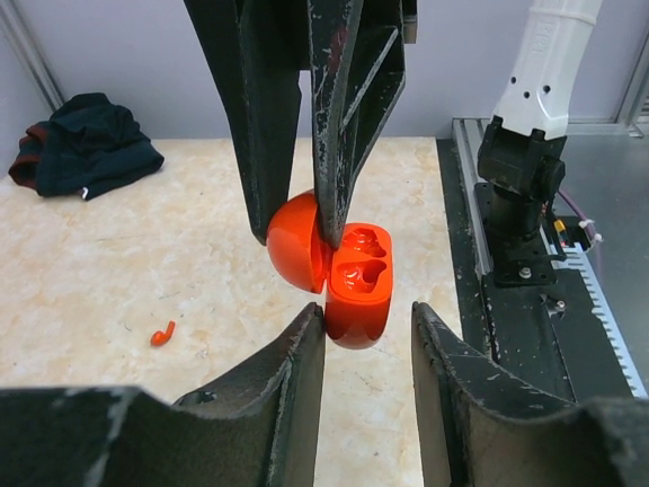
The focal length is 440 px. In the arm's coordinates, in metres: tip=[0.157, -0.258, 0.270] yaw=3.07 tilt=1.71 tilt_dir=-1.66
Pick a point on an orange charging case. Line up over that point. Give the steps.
Orange charging case: at (356, 273)
Going straight down, the gripper lands at: (369, 314)
Gap right in the image ≈ -0.002 m
Gap up in the image ≈ 0.000 m
Image right, in the arm's axes = (cos(yaw), sin(yaw)) = (cos(3.07), sin(3.07)) = (-0.997, 0.072)
Image up, in the arm's axes = (-sin(yaw), cos(yaw)) = (-0.072, -0.997)
Move = gap right * image right + gap up * image up = -0.002 * (-0.997, 0.072) + 0.000 * (-0.072, -0.997) = (0.002, 0.000) m
Target = tip + move = (0.157, -0.258) + (0.002, 0.000) = (0.159, -0.258) m
Distance to move = sqrt(0.002^2 + 0.000^2) = 0.002 m
Lined up before moving (within 0.02 m)? 0.002 < 0.02, so yes
